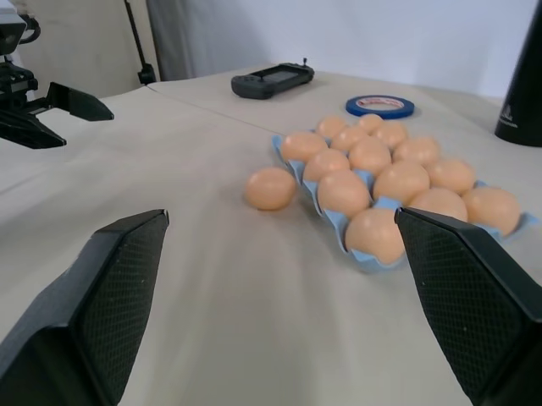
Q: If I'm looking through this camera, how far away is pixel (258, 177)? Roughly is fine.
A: 32 centimeters from the camera.
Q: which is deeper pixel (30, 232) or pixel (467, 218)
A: The more distant is pixel (30, 232).
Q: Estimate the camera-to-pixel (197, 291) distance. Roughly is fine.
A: It's about 24 centimeters away.
